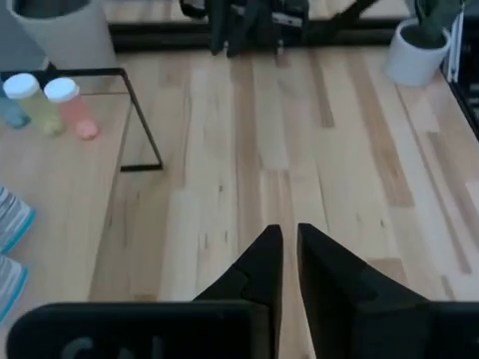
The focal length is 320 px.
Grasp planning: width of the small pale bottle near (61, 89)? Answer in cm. Around 2.7 centimeters, I'd say.
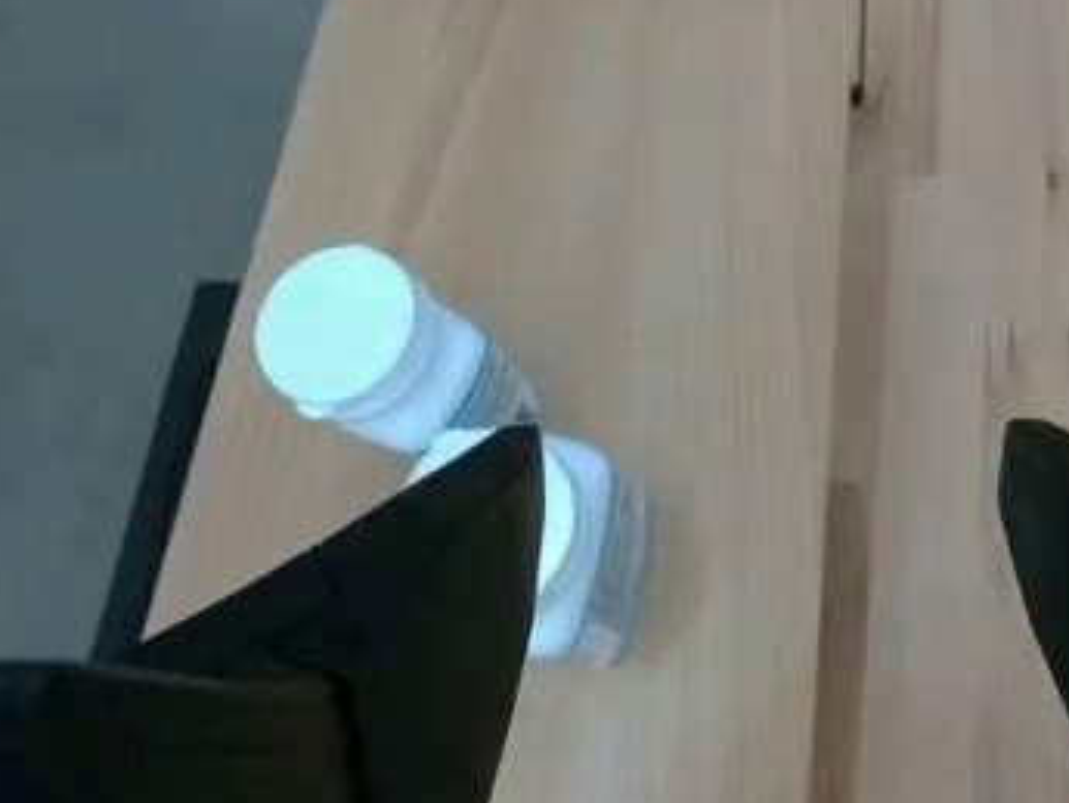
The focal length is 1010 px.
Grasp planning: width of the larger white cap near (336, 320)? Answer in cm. Around 3.7 centimeters, I'd say.
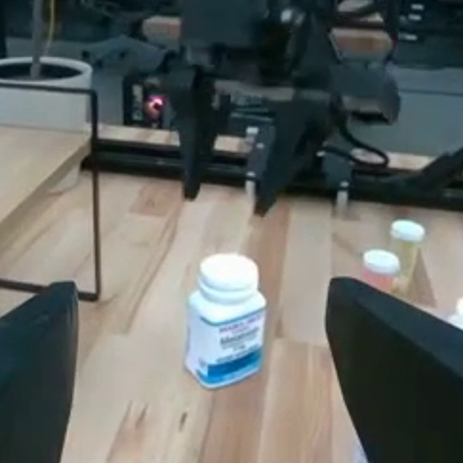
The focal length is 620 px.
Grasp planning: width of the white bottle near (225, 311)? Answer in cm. Around 5.3 centimeters, I'd say.
